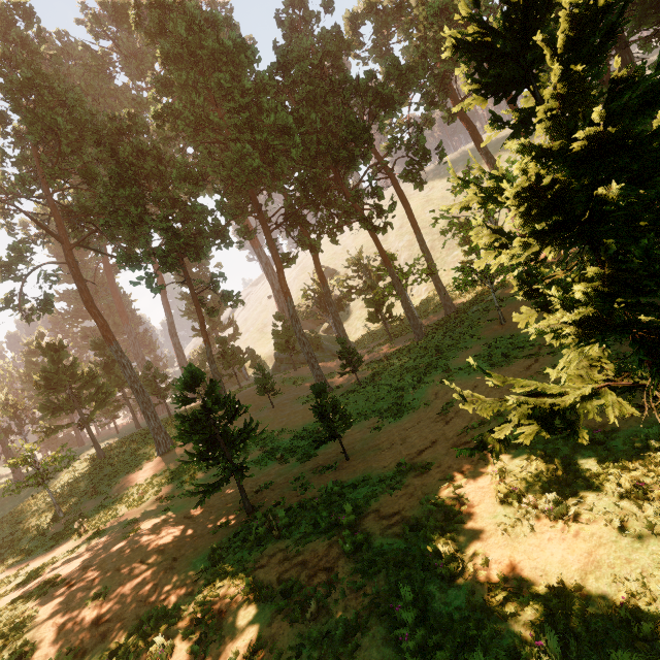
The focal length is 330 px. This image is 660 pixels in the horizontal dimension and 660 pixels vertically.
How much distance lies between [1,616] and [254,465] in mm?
10256

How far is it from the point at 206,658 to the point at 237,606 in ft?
3.91

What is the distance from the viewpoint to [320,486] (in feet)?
42.6

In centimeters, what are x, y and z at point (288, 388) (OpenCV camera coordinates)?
(-376, 525, 2972)

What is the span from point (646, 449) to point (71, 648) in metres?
15.5

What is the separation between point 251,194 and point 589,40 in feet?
76.2

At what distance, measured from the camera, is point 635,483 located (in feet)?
21.0

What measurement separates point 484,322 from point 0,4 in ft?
133

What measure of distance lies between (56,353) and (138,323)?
38.4m

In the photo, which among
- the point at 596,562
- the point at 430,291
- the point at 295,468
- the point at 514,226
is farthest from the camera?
the point at 430,291

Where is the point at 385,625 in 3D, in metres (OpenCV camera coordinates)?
(1.04, 5.59, 6.24)

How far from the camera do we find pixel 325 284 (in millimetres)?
27875

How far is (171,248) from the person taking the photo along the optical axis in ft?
79.7

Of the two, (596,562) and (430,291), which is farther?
(430,291)

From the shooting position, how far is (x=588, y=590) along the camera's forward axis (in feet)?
17.5

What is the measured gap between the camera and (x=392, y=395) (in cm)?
1969

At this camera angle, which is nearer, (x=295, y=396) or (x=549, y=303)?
(x=549, y=303)

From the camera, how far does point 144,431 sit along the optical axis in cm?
3048

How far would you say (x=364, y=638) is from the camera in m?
6.18

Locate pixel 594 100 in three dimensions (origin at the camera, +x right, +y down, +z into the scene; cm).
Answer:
(270, -234, 337)

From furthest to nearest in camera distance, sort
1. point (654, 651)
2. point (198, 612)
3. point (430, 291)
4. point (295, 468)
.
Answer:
point (430, 291) > point (295, 468) > point (198, 612) > point (654, 651)

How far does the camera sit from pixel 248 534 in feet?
36.6

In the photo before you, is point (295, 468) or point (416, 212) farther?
point (416, 212)
